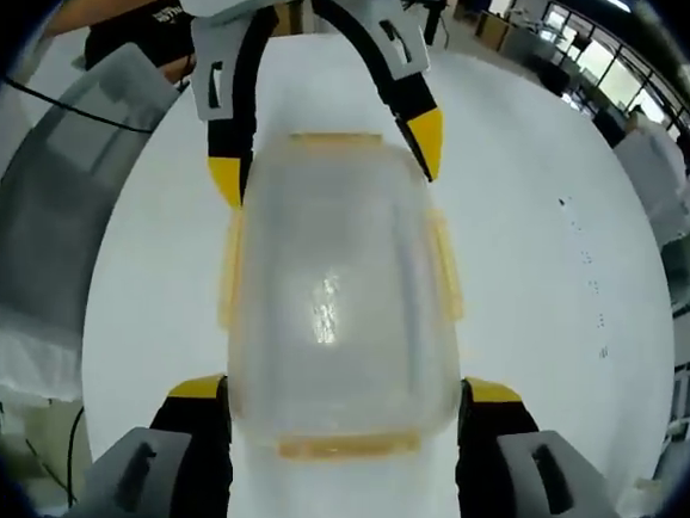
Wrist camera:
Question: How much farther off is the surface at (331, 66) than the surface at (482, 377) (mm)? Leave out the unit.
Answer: 168

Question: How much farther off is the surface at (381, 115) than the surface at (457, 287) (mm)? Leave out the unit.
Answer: 83

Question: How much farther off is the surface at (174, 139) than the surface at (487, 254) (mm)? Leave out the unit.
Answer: 45

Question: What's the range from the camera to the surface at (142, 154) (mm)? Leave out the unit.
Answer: 244

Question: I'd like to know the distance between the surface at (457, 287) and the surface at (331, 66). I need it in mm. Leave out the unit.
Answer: 392

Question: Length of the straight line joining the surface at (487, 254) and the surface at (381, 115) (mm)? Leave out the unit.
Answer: 206

